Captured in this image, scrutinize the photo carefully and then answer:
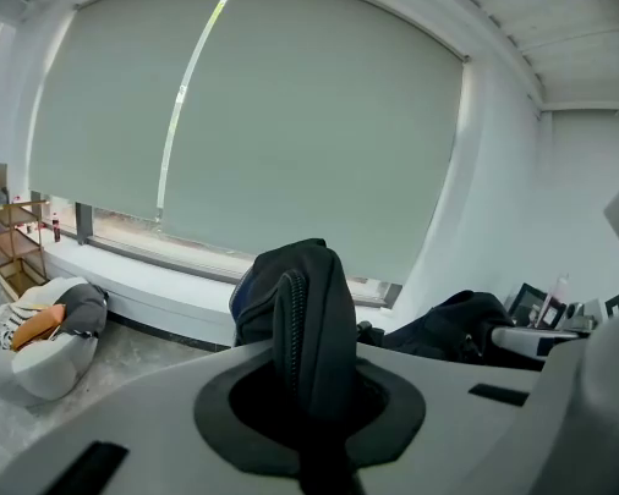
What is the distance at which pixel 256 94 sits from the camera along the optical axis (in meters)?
0.748

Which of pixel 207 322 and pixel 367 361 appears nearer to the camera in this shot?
pixel 367 361

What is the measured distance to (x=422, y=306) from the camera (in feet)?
3.627

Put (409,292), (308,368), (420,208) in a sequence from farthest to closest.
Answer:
(409,292) → (420,208) → (308,368)

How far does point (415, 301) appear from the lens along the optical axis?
45.81 inches

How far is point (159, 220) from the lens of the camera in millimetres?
863

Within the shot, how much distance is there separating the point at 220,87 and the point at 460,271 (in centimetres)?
165.7

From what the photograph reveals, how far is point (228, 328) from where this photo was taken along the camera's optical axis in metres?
0.930

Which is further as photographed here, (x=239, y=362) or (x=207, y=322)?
(x=207, y=322)

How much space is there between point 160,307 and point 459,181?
1.946m

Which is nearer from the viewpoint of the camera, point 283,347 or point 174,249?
point 283,347

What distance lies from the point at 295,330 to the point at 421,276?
1.338m

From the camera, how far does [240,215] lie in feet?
3.075

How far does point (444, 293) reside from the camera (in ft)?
3.233

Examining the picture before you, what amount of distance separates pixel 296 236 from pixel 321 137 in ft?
1.799

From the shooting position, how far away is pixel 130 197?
2.569 ft

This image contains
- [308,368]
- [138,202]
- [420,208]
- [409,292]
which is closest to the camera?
[308,368]

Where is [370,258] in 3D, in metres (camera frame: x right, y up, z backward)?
(0.384, -0.070, -1.144)

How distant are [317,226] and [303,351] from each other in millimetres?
965

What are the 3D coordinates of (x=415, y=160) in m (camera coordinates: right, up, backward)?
(0.647, 0.524, -0.984)

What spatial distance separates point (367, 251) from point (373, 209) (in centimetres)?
25.8

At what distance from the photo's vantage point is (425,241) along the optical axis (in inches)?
46.35

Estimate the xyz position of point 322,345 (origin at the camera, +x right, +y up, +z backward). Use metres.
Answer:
(0.006, -0.042, -0.073)
